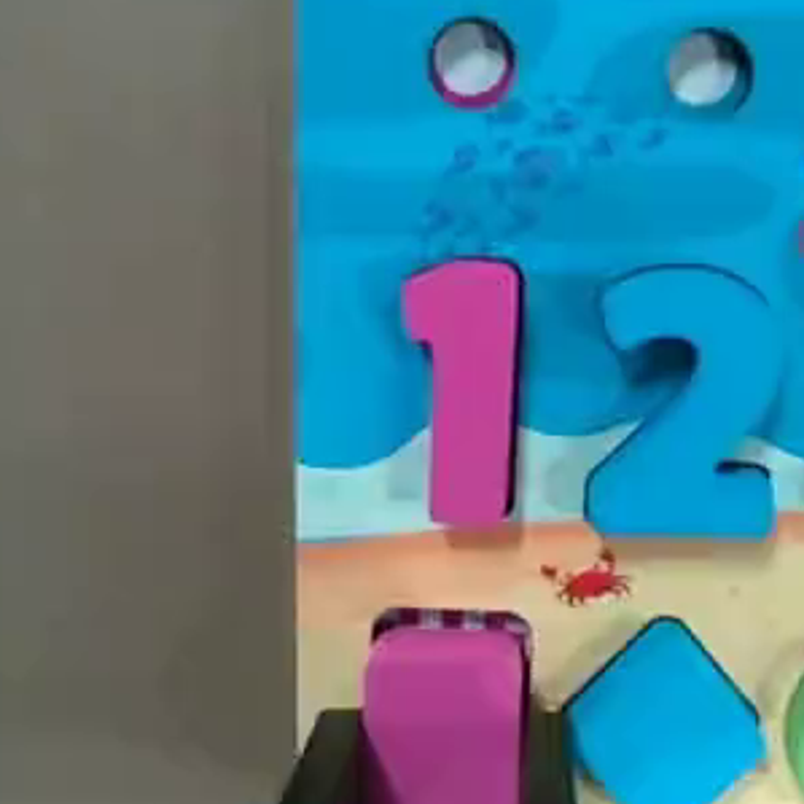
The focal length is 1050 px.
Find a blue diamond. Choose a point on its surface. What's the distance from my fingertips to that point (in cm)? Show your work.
Where the fingertips would meet: at (447, 767), depth ~ 15.6 cm
Blue diamond: at (660, 721), depth ~ 15.5 cm
Forward = object depth - fingertip depth = 15.5 - 15.6 = -0.1 cm
Right of the fingertips ~ 3.2 cm
Down from the fingertips ~ -0.7 cm
Distance = sqrt(forward**2 + right**2 + down**2) = sqrt((-0.1)**2 + 3.2**2 + (-0.7)**2) = 3.3 cm
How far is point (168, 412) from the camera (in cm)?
15.7
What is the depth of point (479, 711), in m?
0.146
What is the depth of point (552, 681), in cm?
15.8
